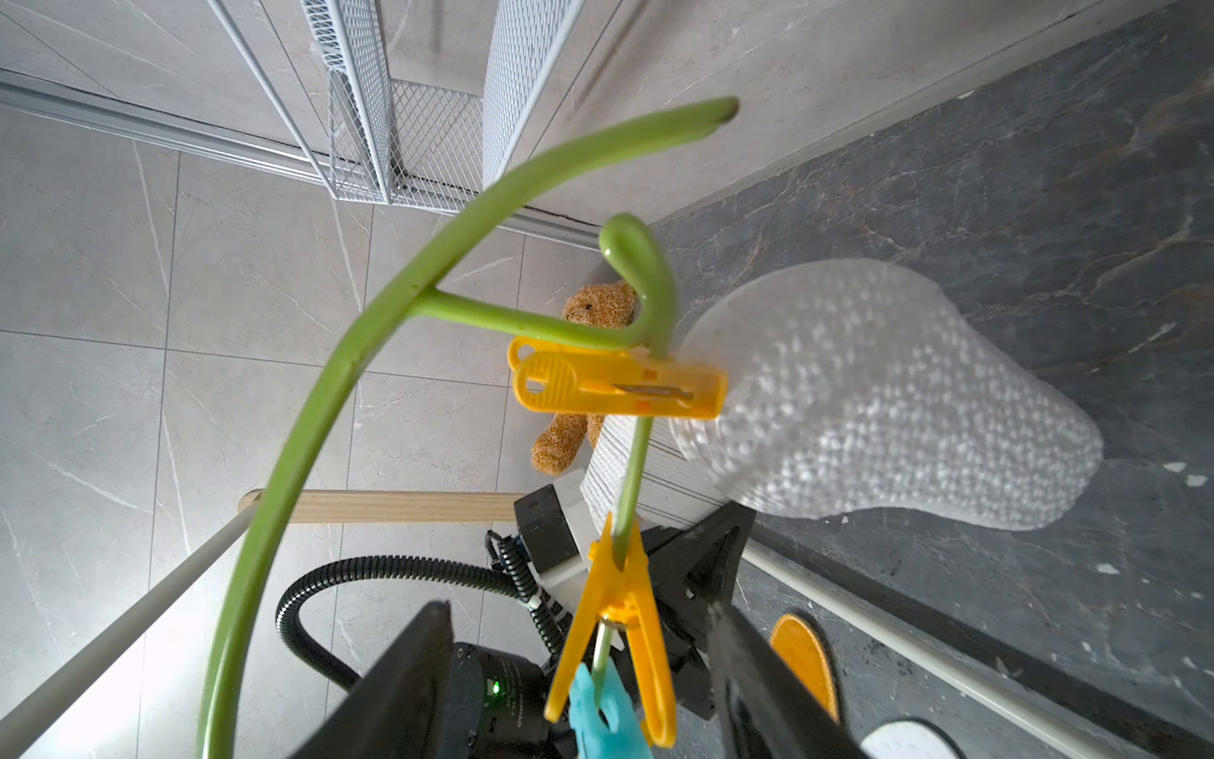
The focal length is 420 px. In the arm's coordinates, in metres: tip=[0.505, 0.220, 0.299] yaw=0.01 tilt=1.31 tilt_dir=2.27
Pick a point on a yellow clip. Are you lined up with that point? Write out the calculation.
Yellow clip: pixel (617, 596)
Spot straight below the gripper: (1153, 599)
Offset right in the picture ≈ -0.029 m
Offset up in the picture ≈ 0.002 m
Picture right, in the arm's axes = (cos(yaw), sin(yaw)) = (cos(0.01), sin(0.01)) = (1.000, 0.010)
Picture up, in the arm's axes = (-sin(yaw), cos(yaw)) = (-0.010, 1.000)
Move = offset right × picture right + offset up × picture up = -0.029 × (1.000, 0.010) + 0.002 × (-0.010, 1.000) = (-0.029, 0.002) m
New position = tip + move = (0.505, 0.220) + (-0.029, 0.002) = (0.476, 0.222) m
Length of the move = √((-0.029)² + 0.002²) = 0.029 m
Lined up (within 0.02 m)? 0.029 ≥ 0.02, so no
